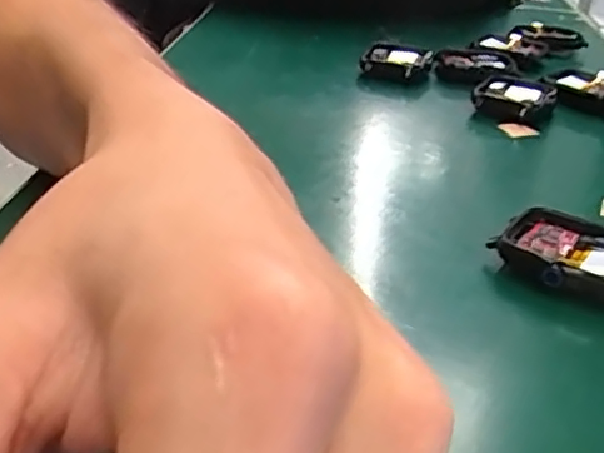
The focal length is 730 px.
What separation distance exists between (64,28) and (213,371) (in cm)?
19.9

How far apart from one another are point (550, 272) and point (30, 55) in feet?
0.609

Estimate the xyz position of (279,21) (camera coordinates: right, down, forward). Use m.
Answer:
(-0.016, -0.141, 0.500)

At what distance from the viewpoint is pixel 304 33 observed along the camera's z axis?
485 millimetres

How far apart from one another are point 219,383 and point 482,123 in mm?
312

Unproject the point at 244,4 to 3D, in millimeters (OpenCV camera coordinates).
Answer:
(-40, -153, 501)

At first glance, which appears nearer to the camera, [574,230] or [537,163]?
[574,230]

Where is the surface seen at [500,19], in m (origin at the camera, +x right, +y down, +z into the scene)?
(0.161, -0.168, 0.590)

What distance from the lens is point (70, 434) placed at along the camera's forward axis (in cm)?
10.1

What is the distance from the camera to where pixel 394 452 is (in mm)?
89

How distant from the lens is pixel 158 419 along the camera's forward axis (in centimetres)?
7.8

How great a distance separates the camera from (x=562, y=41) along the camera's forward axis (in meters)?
0.483

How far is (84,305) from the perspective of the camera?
0.106m

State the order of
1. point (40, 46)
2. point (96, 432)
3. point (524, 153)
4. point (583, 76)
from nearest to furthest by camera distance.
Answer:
point (96, 432) → point (40, 46) → point (524, 153) → point (583, 76)

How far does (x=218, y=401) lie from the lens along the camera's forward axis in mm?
77

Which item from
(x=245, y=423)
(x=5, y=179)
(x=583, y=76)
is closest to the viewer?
(x=245, y=423)

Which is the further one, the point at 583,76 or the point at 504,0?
the point at 504,0

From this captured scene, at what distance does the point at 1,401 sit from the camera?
100 mm

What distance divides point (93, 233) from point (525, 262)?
15.5 cm

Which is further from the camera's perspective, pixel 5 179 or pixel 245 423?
pixel 5 179

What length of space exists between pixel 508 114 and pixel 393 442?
0.303 metres

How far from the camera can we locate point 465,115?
0.373 m

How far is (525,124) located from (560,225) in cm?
11.5
